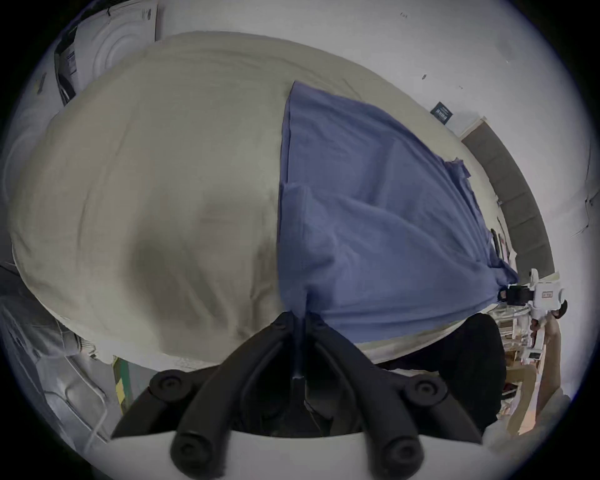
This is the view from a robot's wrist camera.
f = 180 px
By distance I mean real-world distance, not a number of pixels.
- Kindly provide the distance between pixel <252, 359> and pixel <258, 356>.
- around 0.1 in
- what's the real distance pixel <176, 238> to pixel <178, 157>
- around 3.0 in
- Of the two, pixel <252, 359> and pixel <227, 201>, which one is farther back?
- pixel <227, 201>
